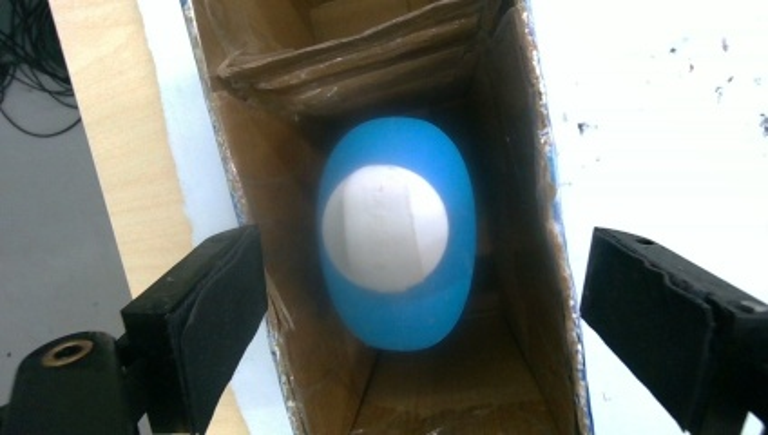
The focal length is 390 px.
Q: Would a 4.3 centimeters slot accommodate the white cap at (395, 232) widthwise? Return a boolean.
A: true
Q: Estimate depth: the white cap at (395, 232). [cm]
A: 9.3 centimeters
